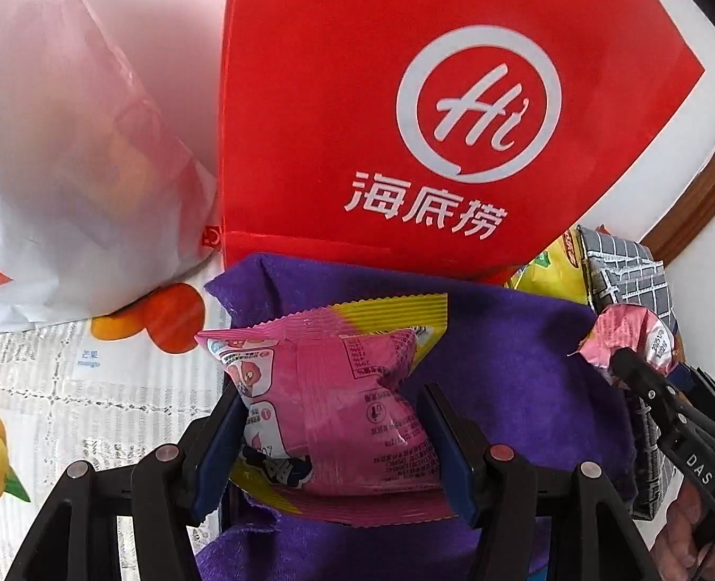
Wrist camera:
From the camera, how far is point (189, 160)? Roughly is fine. Say it as you would aloud.
Answer:
seventeen centimetres
How far from the camera would you say point (442, 161) is? Roughly is fine. Say it as you would aloud.
Answer:
fifteen centimetres
How far does the camera sit from point (350, 65)? Roughly is fine. Say it as you would aloud.
Answer:
ten centimetres
Which one is more in the foreground, point (159, 191) or point (215, 551)?
Answer:
point (215, 551)
Point (98, 87) further away than point (338, 561)? Answer yes or no.
Answer:
no
Using depth, how far is point (442, 161) from point (215, 551)? Roughly is fine. Say it as you would aloud.
Answer:
twenty centimetres
